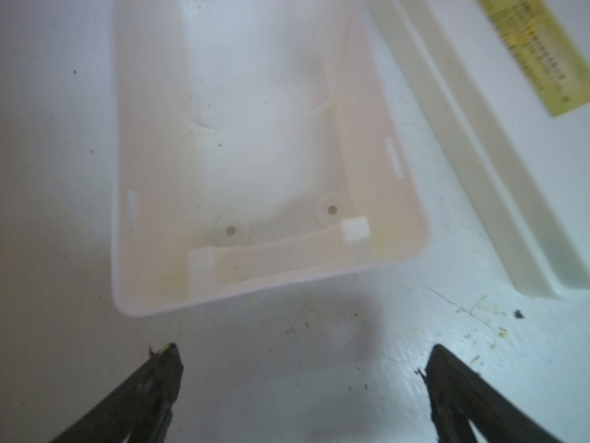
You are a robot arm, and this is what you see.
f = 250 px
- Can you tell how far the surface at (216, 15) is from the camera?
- The surface at (216, 15) appears at a camera distance of 15.5 centimeters.
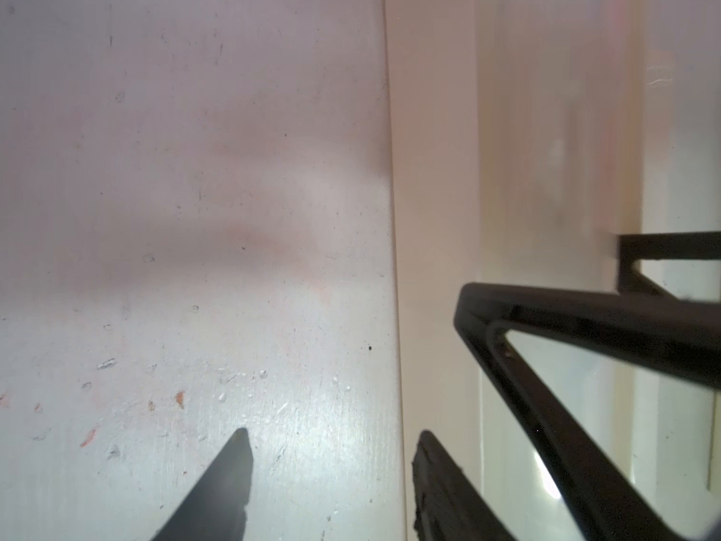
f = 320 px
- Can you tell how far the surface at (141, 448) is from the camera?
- The surface at (141, 448) appears at a camera distance of 13.8 centimeters.
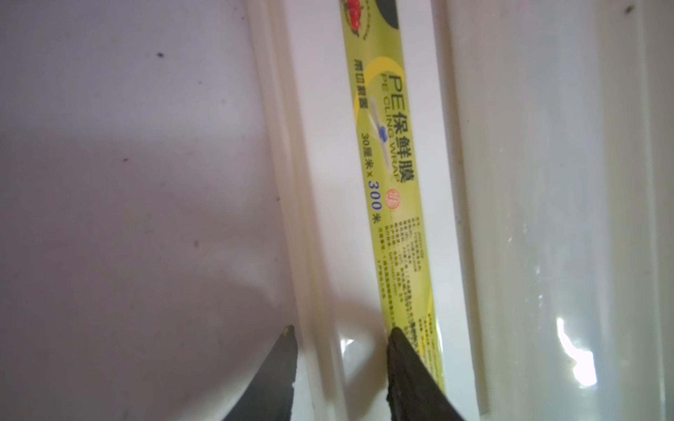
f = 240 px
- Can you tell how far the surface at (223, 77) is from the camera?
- The surface at (223, 77) appears at a camera distance of 9.4 centimeters.
